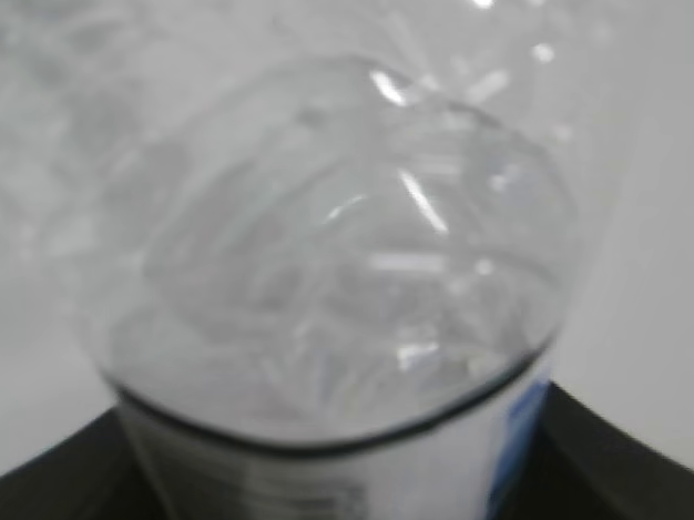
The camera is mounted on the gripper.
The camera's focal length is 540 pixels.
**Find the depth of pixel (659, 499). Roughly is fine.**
It's roughly 6 cm from the lens.

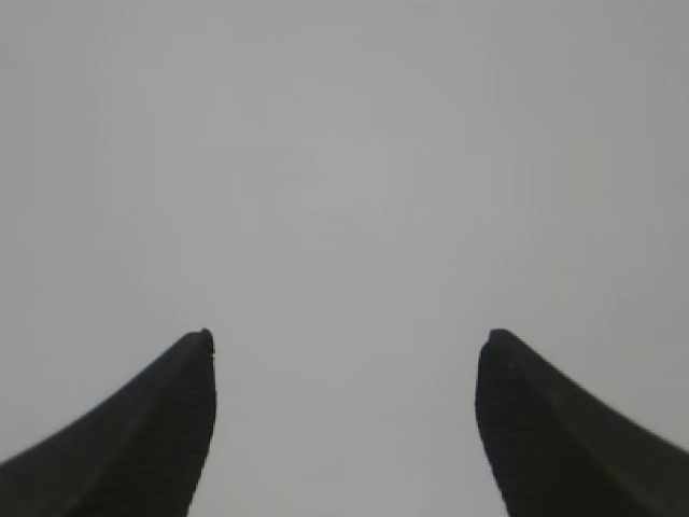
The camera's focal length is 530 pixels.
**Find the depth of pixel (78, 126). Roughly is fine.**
It's roughly 52 cm from the lens.

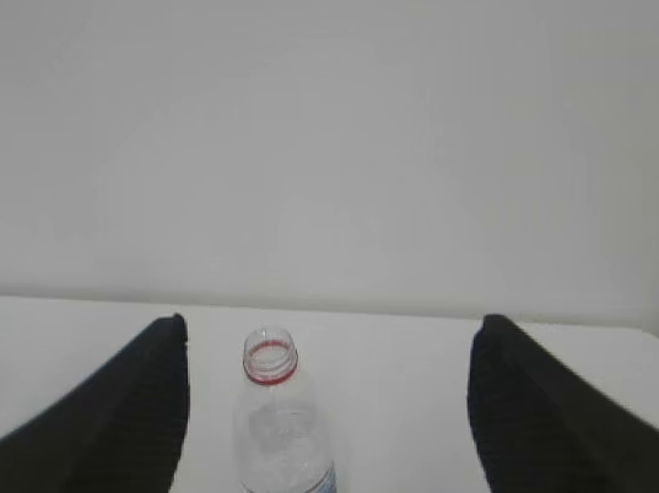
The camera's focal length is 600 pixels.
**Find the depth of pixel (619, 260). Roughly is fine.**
It's roughly 62 cm from the lens.

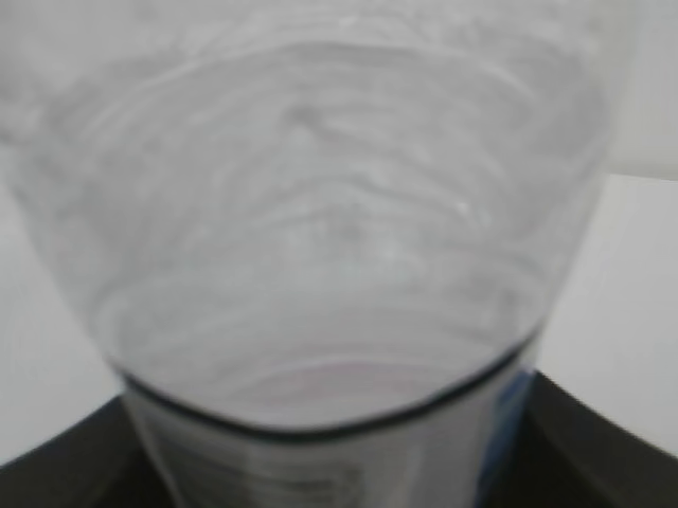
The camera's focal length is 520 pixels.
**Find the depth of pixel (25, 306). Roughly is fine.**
It's roughly 32 cm from the lens.

